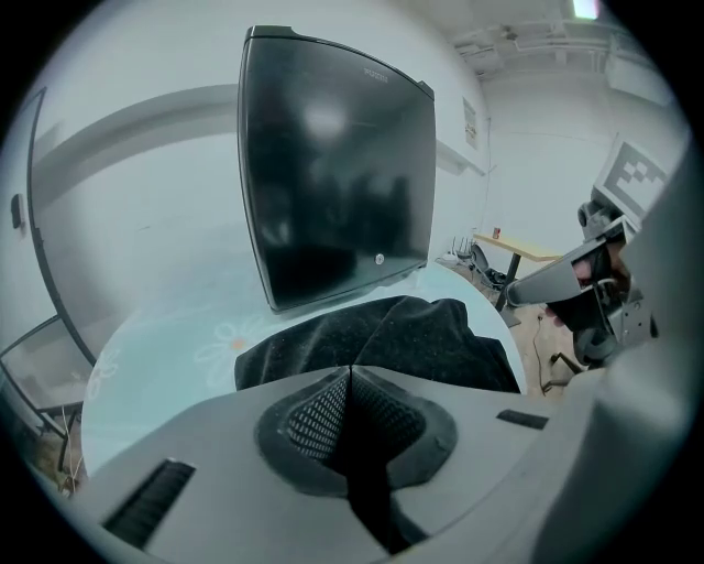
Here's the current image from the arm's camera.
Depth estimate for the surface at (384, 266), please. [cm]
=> 33.4 cm
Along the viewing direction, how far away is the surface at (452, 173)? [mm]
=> 1398 mm
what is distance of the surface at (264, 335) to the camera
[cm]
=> 25.0 cm
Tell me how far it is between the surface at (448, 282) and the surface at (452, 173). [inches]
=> 68.5 in
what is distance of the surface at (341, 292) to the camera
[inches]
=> 11.9 in
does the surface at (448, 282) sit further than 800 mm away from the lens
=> No
